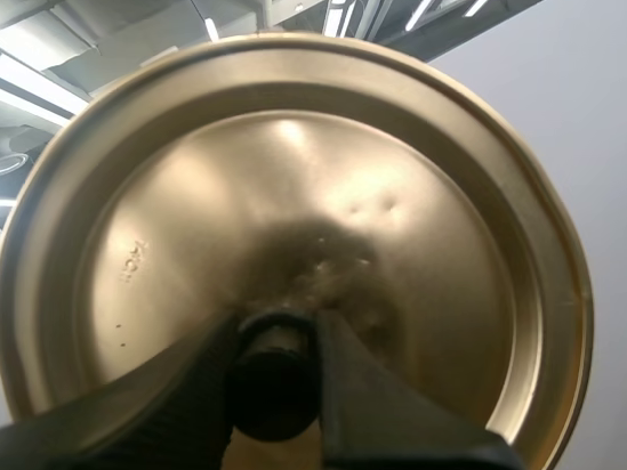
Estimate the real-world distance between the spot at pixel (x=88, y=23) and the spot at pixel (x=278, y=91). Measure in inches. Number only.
150.3
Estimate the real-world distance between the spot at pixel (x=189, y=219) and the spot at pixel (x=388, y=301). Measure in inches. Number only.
2.9
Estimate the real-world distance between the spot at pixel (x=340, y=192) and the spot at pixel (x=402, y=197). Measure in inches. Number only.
0.8
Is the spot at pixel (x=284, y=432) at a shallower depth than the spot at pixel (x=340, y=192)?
yes
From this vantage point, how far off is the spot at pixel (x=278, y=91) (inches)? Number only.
5.6
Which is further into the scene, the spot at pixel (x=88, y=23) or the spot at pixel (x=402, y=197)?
spot at pixel (x=88, y=23)
